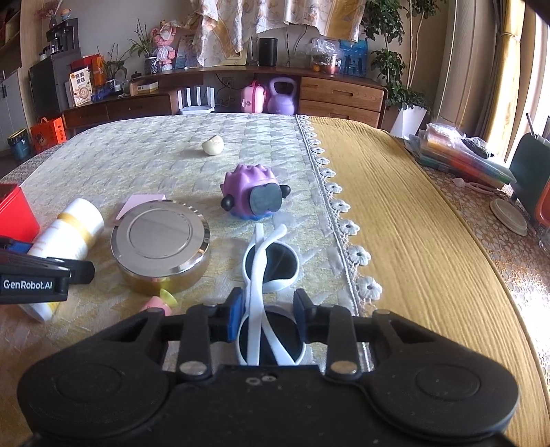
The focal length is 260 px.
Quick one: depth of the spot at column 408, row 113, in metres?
1.283 m
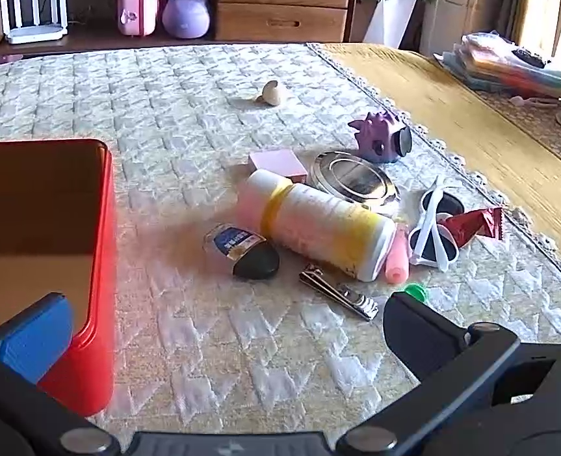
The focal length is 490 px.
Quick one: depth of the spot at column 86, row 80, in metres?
0.547 m
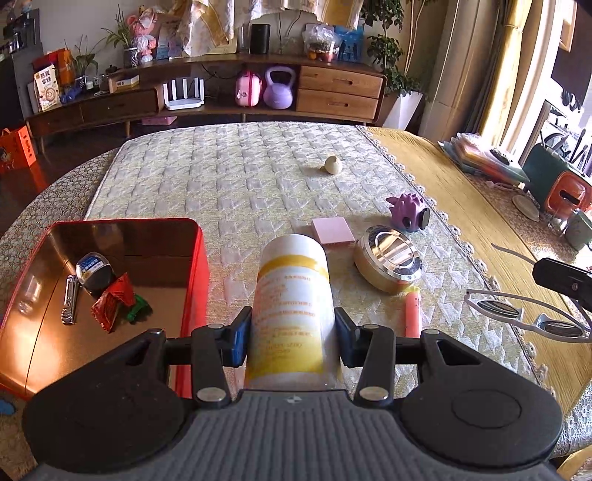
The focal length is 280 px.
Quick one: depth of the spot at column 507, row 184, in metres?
0.521 m
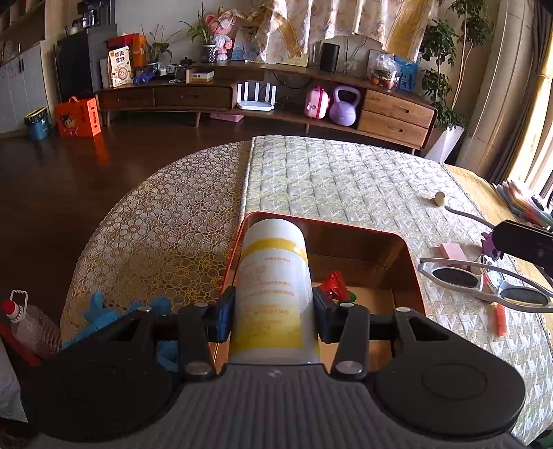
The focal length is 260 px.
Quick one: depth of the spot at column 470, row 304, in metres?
0.280 m
